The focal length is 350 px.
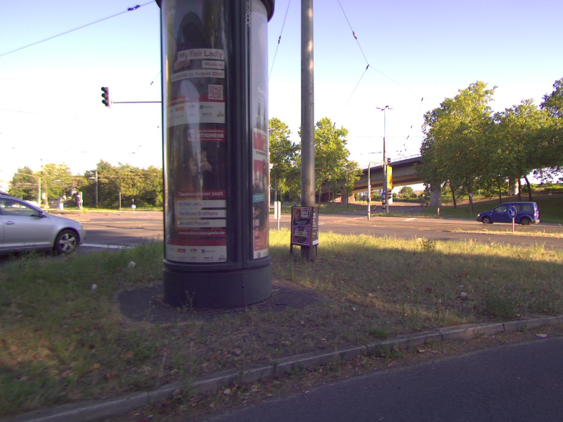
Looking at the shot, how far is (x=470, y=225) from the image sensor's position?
23.0 meters

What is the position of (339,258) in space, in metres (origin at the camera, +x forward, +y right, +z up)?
(8.18, 1.36, -1.07)

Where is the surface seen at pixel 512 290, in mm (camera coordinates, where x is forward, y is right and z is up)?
(5326, 3613, -1190)

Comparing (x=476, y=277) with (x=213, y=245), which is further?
(x=476, y=277)

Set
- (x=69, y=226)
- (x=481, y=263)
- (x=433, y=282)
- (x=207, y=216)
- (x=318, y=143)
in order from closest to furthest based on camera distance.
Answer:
(x=207, y=216), (x=433, y=282), (x=481, y=263), (x=69, y=226), (x=318, y=143)

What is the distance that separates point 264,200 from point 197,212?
1.03 m

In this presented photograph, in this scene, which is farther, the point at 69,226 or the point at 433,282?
the point at 69,226

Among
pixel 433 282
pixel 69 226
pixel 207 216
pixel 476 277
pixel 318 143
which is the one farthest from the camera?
pixel 318 143

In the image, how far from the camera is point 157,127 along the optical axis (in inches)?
193

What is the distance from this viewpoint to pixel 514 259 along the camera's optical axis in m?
8.19

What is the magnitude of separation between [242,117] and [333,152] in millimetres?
59652

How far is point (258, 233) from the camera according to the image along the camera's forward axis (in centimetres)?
489

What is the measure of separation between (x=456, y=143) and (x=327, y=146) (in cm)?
2303

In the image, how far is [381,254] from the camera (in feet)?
28.5

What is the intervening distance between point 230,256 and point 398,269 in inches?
152

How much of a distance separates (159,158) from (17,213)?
5.20 m

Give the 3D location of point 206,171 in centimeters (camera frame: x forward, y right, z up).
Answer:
(448, -94, 47)

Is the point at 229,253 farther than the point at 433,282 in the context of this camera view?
No

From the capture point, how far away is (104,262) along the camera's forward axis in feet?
20.3

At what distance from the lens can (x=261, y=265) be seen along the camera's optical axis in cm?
488

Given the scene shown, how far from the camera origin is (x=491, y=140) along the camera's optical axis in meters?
41.7

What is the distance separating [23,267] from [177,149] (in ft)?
11.5

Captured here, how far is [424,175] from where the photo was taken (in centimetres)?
6406
